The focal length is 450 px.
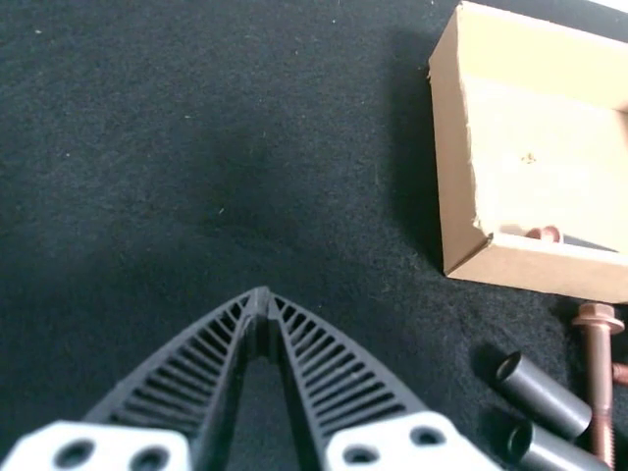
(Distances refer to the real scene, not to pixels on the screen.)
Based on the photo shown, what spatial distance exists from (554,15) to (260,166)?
273mm

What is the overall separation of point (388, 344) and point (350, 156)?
10.1 centimetres

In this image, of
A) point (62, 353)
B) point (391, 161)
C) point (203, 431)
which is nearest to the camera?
point (203, 431)

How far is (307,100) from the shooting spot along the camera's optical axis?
251mm

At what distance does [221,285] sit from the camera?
0.186 meters

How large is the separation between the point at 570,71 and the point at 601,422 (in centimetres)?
19.7

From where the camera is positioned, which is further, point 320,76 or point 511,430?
point 320,76

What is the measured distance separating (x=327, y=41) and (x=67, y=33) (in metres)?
0.147

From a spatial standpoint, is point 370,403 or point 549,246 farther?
point 549,246

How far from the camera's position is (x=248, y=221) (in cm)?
20.2

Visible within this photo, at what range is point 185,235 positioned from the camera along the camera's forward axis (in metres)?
0.196

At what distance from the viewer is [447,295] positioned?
203mm

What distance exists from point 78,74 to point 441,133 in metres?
0.193

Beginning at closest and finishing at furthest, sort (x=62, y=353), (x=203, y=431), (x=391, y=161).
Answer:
(x=203, y=431) → (x=62, y=353) → (x=391, y=161)

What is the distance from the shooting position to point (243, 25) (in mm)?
268

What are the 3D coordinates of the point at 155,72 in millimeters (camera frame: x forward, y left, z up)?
(245, 82, 85)

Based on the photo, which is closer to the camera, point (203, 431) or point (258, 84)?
point (203, 431)

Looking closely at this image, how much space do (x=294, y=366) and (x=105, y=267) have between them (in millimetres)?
120

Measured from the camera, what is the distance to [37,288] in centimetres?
17.7

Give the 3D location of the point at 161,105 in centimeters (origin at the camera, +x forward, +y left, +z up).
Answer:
(23.4, 7.5, 6.4)

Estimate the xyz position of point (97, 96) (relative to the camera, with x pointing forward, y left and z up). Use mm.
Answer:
(230, 107, 67)

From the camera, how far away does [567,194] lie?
24.3cm

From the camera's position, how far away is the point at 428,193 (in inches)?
9.18
